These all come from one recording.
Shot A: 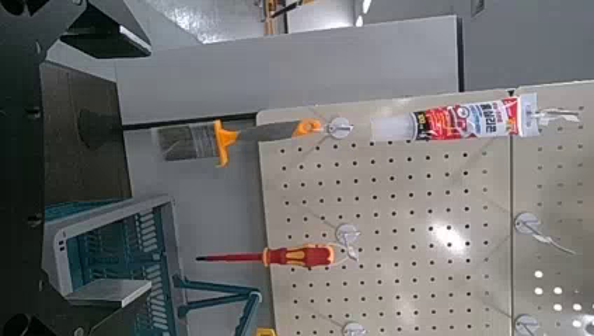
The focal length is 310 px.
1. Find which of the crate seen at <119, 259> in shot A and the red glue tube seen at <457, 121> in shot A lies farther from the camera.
The crate.
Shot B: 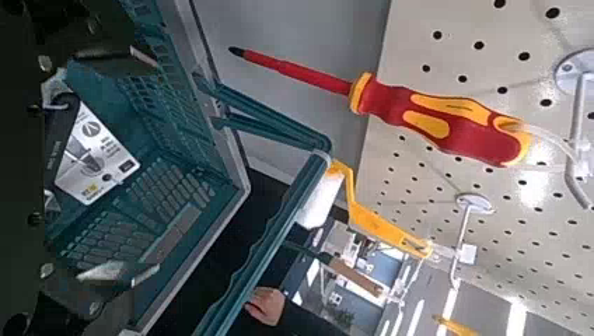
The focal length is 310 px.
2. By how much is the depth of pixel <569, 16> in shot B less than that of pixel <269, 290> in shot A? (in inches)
15.2 inches.
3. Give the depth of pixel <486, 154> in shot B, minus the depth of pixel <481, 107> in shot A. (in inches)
-8.2 inches.
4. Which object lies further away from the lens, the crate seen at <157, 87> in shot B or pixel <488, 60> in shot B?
The crate seen at <157, 87> in shot B.
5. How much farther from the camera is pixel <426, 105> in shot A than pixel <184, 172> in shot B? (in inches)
3.1 inches.
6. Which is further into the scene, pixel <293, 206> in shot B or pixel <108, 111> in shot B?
Pixel <108, 111> in shot B.
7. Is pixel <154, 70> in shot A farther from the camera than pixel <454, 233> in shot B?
Yes.
